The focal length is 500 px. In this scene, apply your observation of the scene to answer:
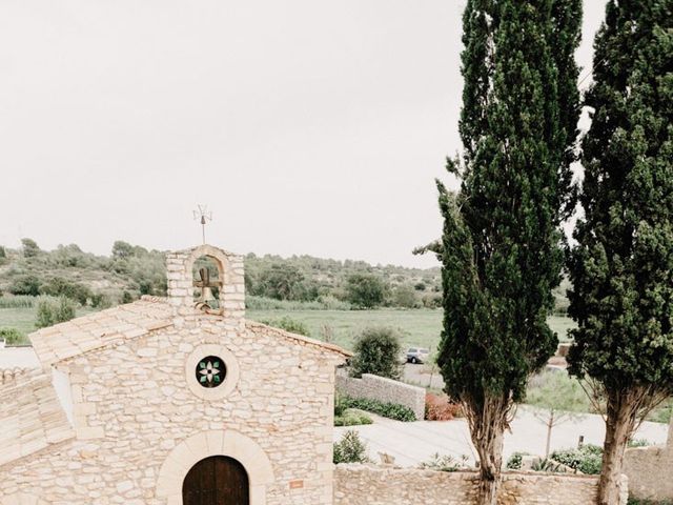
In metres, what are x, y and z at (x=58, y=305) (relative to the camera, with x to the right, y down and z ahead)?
(-15.34, 2.93, 27.66)

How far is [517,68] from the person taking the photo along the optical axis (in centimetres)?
995

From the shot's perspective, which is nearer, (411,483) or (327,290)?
(411,483)

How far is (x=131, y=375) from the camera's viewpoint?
8.01m

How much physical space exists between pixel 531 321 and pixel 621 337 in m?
1.67

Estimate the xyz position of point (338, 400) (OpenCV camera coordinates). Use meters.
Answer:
(0.07, 6.74, 22.88)

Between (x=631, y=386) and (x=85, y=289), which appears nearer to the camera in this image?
(x=631, y=386)

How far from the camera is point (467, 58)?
10734mm

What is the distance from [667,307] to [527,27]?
19.9 ft

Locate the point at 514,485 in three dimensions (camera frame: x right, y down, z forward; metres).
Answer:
(3.92, 5.12, 11.02)

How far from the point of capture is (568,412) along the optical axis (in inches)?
691

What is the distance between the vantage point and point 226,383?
8.57m

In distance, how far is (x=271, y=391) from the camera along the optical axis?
8859 mm

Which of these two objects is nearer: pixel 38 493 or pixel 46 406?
pixel 38 493

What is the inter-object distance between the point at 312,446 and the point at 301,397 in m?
0.97

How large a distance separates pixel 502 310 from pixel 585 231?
2.62m

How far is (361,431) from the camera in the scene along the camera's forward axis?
18969 mm

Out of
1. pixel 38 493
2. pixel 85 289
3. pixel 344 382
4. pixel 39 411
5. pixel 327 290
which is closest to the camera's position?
pixel 38 493

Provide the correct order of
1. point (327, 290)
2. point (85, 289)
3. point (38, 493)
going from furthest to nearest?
point (327, 290) → point (85, 289) → point (38, 493)

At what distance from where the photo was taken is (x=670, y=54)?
9.41m

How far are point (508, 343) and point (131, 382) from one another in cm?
707

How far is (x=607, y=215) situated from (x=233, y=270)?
7.53 meters

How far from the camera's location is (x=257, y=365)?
8742mm
